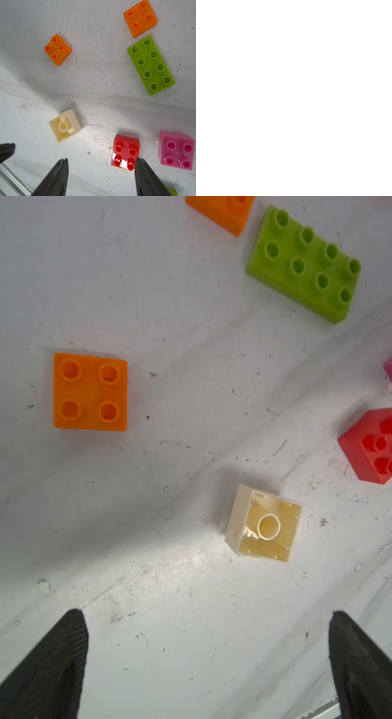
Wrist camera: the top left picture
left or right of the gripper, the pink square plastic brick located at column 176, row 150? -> Right
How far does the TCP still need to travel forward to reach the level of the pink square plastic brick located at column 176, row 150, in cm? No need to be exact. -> 4 centimetres
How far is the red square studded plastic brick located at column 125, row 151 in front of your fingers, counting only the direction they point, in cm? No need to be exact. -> 5 centimetres
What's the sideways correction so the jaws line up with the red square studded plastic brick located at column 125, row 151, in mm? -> 28 millimetres to the right
